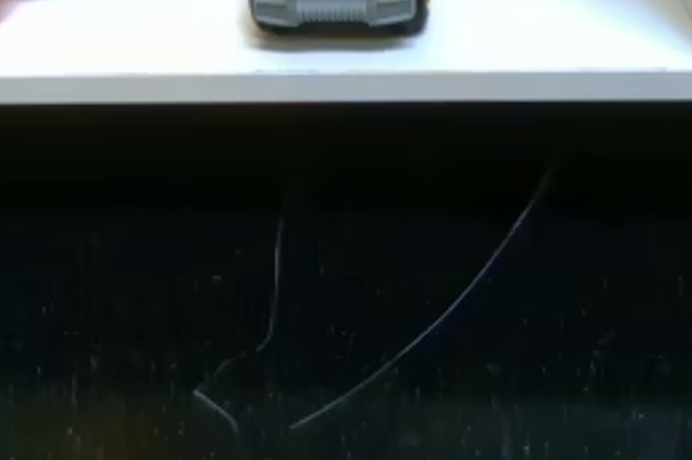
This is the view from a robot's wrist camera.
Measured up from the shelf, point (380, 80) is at 0.000 m.
